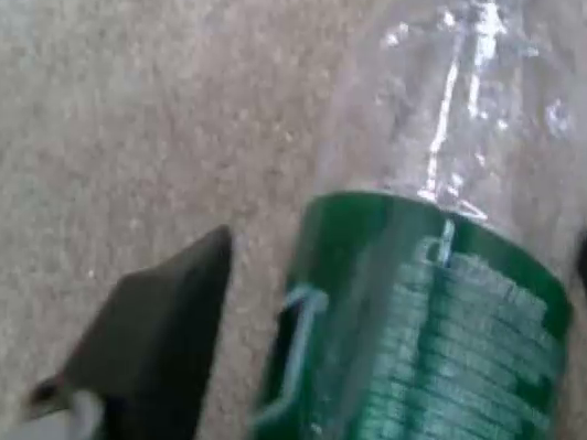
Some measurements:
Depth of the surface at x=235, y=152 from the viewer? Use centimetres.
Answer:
approximately 16.8 centimetres
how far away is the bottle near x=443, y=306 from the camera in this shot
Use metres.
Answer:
approximately 0.089 metres
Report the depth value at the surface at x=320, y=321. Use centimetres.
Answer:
approximately 9.9 centimetres
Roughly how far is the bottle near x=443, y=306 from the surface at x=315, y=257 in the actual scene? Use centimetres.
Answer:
approximately 2.7 centimetres
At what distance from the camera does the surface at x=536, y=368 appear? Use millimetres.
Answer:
approximately 91 millimetres
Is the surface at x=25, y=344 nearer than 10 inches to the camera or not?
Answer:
yes
